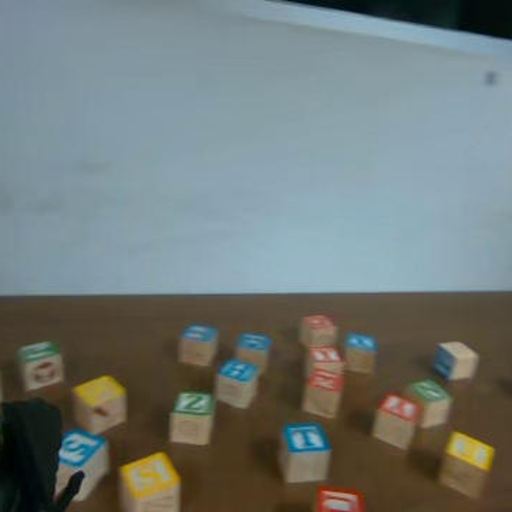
The gap from the gripper tips to the wooden cube at pixel (468, 454) is around 33 centimeters.
Measured against the claw, the block at pixel (98, 396) lies left.
The approach-axis offset between the TCP and the block at pixel (98, 396) is 22 centimeters.
